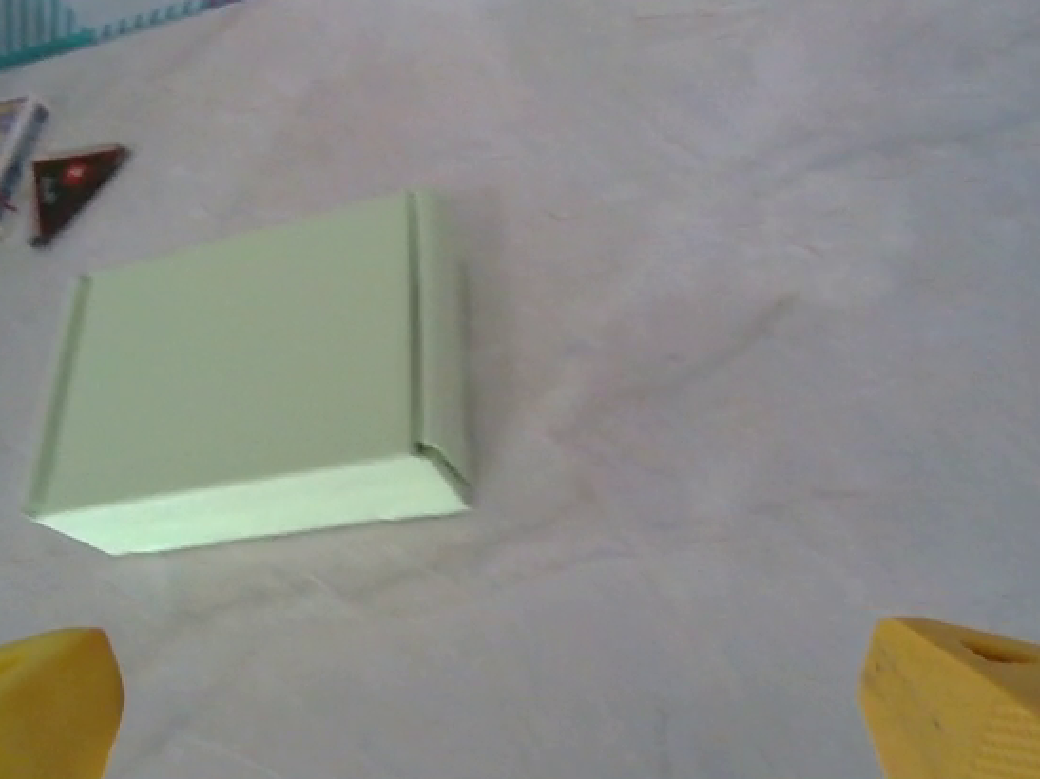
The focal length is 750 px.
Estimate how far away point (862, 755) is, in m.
0.192
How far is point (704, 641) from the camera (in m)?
0.215
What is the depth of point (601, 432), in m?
0.252
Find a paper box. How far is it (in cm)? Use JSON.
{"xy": [248, 401], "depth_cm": 24.6}
